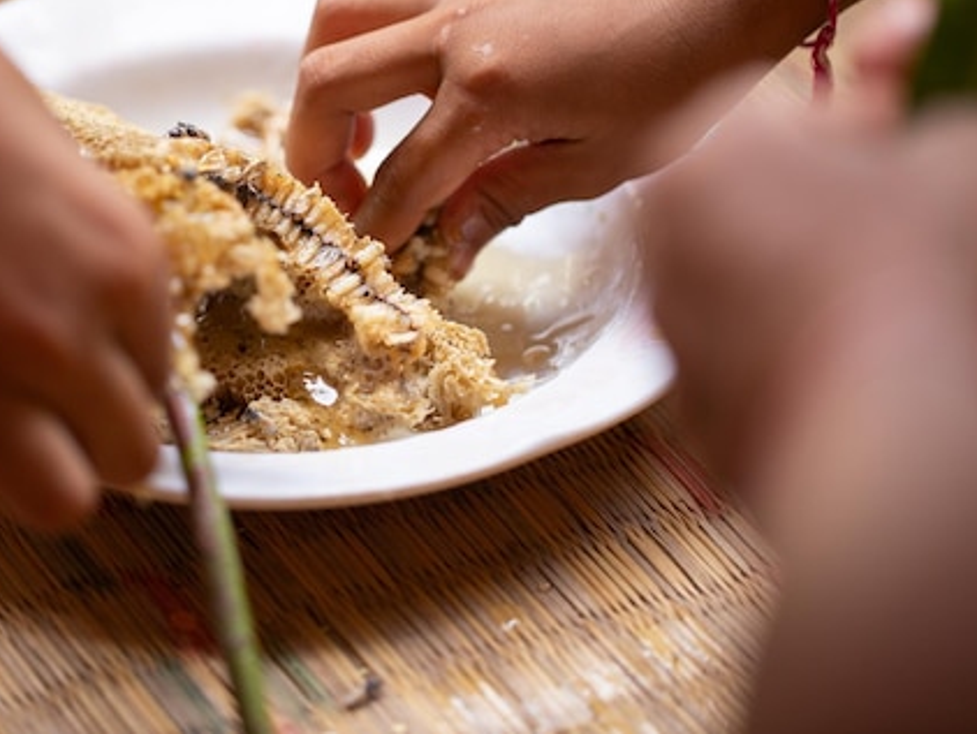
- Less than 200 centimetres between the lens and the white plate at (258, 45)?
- yep
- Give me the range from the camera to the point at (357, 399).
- approximately 63.2 centimetres
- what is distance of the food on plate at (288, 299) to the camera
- approximately 60.0 centimetres
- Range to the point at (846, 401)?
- approximately 45.5 centimetres
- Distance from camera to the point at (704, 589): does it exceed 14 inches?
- yep
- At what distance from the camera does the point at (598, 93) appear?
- approximately 63.5 centimetres
